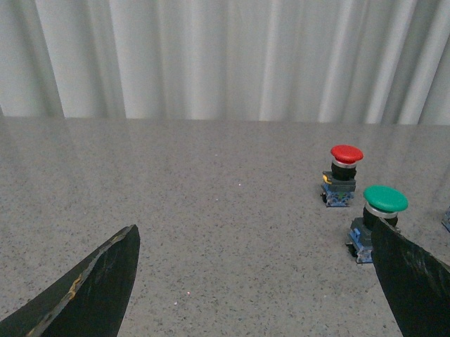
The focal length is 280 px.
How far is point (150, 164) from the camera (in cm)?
47.2
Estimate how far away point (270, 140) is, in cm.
57.1
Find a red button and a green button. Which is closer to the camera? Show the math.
Red button: at (346, 154), depth ≈ 33.9 cm
Green button: at (383, 198), depth ≈ 26.2 cm
Compare the depths: 26.2 < 33.9
Closer to the camera: green button
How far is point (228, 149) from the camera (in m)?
0.526
